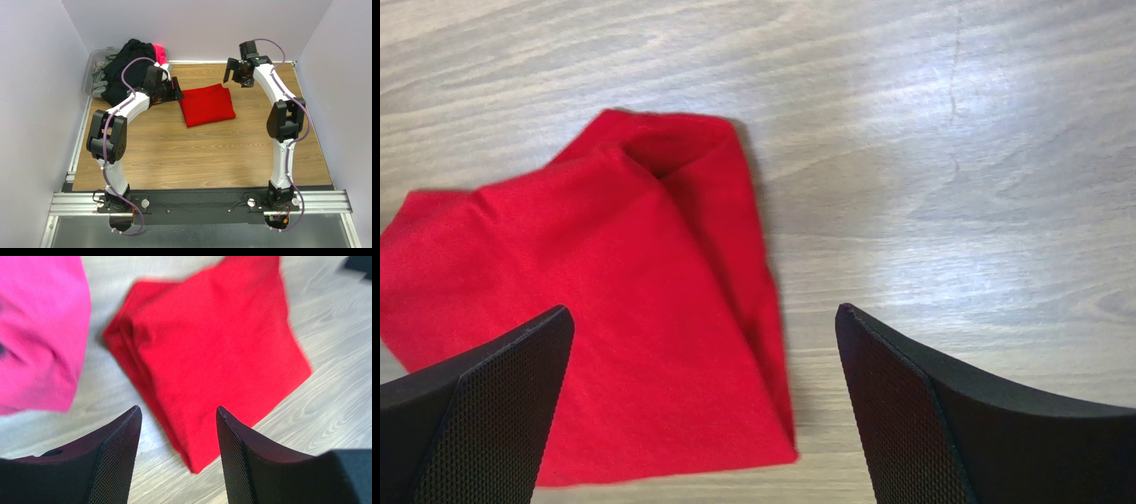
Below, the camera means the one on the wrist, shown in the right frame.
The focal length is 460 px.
How far must you still advance to be level with the red t-shirt located at (585,315)? Give it in millimeters. Return JSON.

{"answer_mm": 61}

If you want to line up with the red t-shirt located at (585,315), is it a left or a right move? Return JSON.

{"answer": "left"}

